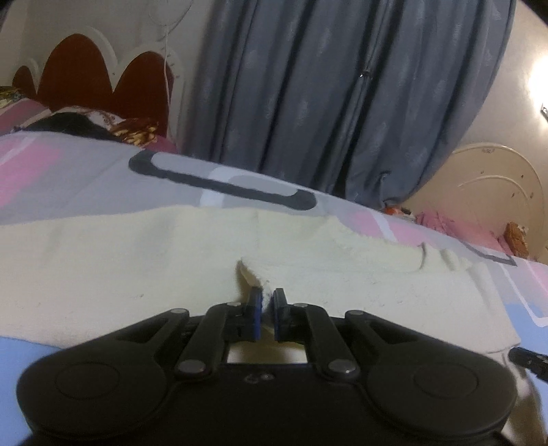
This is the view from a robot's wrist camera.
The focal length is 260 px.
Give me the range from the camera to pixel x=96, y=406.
3.9 cm
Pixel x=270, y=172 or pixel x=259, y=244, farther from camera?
pixel x=270, y=172
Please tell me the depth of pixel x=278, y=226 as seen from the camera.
25.0 cm
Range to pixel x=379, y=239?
28.4 cm
